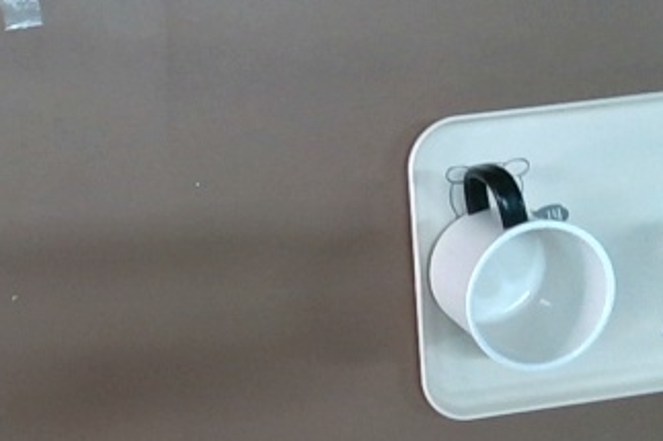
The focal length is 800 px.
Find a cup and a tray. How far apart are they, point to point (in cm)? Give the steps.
Cup: pixel (526, 284), depth ~ 57.1 cm
Tray: pixel (645, 165), depth ~ 55.8 cm
Difference across the image ~ 11.7 cm
Depth difference = 57.1 - 55.8 = 1.3 cm
Total distance = sqrt(difference across the image**2 + depth difference**2) = sqrt(11.7**2 + 1.3**2) = 11.8 cm
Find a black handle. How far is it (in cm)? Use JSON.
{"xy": [485, 177], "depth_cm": 50.2}
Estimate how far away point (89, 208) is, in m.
0.533
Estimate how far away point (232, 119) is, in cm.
52.9
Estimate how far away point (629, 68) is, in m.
0.545
